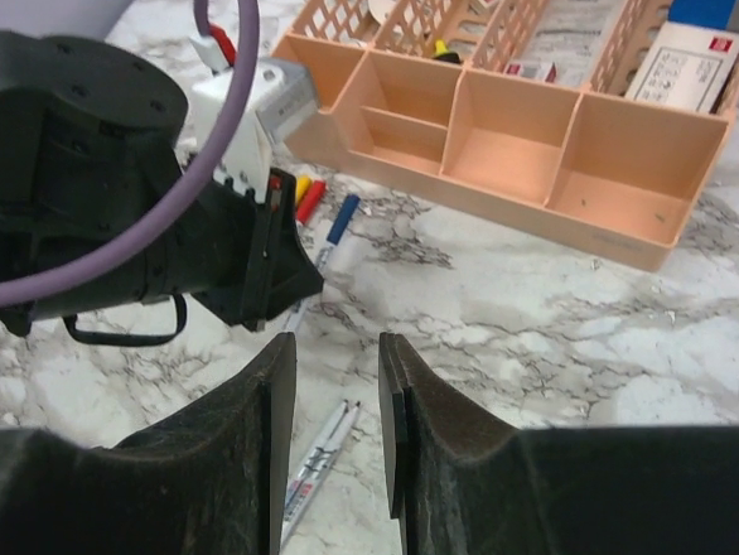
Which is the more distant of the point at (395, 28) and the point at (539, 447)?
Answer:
The point at (395, 28)
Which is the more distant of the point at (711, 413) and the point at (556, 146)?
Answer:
The point at (556, 146)
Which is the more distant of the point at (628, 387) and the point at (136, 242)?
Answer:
The point at (628, 387)
